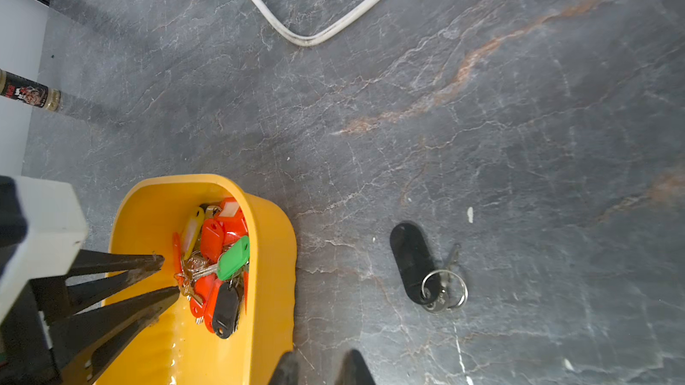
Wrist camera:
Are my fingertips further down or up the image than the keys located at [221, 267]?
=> Down
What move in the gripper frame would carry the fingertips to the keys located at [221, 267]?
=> Left by 8.5 cm / down by 7.3 cm / forward by 12.8 cm
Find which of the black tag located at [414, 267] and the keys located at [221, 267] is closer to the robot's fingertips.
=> The black tag
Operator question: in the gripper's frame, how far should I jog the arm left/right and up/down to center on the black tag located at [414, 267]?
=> Right by 5.8 cm / down by 3.3 cm
